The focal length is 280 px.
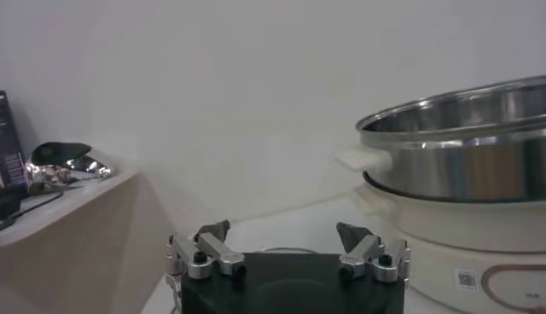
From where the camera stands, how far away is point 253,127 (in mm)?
696

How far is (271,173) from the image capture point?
0.72 meters

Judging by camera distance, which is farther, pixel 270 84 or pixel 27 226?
pixel 270 84

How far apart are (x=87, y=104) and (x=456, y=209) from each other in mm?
786

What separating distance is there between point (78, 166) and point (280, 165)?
0.47 meters

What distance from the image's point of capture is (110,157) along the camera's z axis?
71.3 centimetres

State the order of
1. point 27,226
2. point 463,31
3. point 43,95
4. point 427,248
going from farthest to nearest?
point 43,95 > point 463,31 > point 27,226 > point 427,248

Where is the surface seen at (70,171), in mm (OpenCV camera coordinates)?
(-470, 31, 640)

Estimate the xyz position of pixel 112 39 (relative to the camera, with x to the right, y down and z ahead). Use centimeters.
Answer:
(-38.3, -28.0, 65.7)

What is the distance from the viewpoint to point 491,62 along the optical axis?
633 mm

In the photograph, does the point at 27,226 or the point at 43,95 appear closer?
the point at 27,226

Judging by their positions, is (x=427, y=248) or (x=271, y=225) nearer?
(x=427, y=248)

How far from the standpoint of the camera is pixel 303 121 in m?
0.69

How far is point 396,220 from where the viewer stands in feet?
1.13

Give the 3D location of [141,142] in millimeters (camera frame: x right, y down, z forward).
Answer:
(-337, -41, 707)

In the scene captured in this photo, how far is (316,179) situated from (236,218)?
0.765 feet

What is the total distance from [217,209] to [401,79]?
0.56m

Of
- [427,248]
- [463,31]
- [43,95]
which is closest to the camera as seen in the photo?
[427,248]

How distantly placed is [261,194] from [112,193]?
39.3cm

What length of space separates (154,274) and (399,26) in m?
0.90

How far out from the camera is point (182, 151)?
2.333ft

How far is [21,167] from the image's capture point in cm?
67.4

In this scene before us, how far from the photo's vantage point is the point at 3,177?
0.68 m
